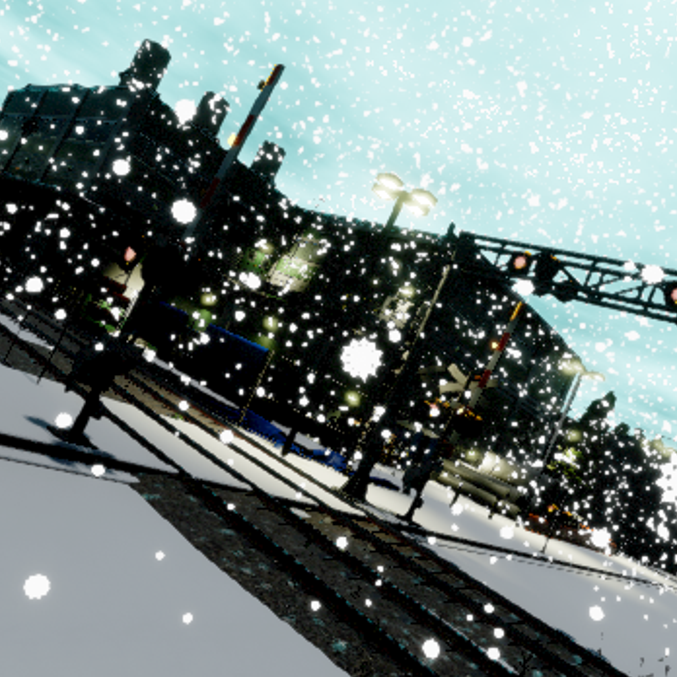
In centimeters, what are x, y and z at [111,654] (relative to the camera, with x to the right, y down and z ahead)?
(-201, 281, 558)

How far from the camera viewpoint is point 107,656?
5.52 m

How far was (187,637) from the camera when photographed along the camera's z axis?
6525 mm

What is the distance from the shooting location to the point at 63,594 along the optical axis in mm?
6214

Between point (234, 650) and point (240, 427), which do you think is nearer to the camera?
point (234, 650)

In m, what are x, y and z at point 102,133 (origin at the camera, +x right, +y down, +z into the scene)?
(-15.67, -13.64, 40.97)

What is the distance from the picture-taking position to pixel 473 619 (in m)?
11.9

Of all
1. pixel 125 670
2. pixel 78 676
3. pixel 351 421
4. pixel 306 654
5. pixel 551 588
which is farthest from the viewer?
pixel 551 588

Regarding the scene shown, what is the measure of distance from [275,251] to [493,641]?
4160 cm

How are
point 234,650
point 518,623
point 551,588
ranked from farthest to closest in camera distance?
point 551,588, point 518,623, point 234,650

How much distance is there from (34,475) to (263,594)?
3764 millimetres

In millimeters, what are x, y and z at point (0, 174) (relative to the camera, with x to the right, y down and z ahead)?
(-24413, -11920, 44699)

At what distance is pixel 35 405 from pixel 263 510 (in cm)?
492

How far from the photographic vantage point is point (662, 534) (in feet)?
21.3

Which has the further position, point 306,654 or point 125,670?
point 306,654

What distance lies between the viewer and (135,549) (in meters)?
8.14

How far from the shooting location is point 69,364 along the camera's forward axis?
62.3 ft

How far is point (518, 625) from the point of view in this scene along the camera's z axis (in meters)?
13.3

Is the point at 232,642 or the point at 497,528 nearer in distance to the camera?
the point at 232,642

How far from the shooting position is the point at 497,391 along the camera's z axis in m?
48.9

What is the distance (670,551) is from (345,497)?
60.1 metres

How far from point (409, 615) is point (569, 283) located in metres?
11.2

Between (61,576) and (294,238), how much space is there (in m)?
44.1
